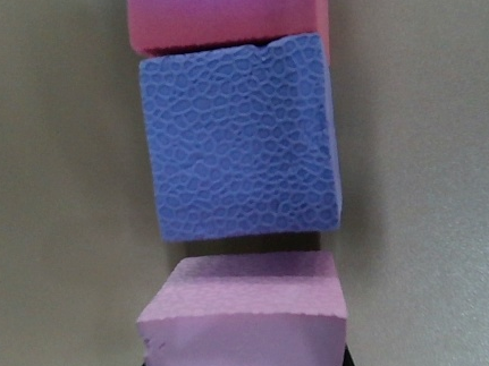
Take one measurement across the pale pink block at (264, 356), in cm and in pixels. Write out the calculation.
True size ≈ 5.7 cm
Endpoints: (146, 356), (342, 356)
Apparent size = 342 - 146 = 196 px
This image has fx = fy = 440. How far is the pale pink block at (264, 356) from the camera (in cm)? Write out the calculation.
Depth = focal length · true size / apparent size = 440 · 5.7 / 196 = 12.8 cm
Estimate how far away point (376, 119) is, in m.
0.185
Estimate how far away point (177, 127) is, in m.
0.137
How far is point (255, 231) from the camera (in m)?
0.136
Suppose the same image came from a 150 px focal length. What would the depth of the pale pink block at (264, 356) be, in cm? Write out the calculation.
Depth = focal length · true size / apparent size = 150 · 5.7 / 196 = 4.4 cm
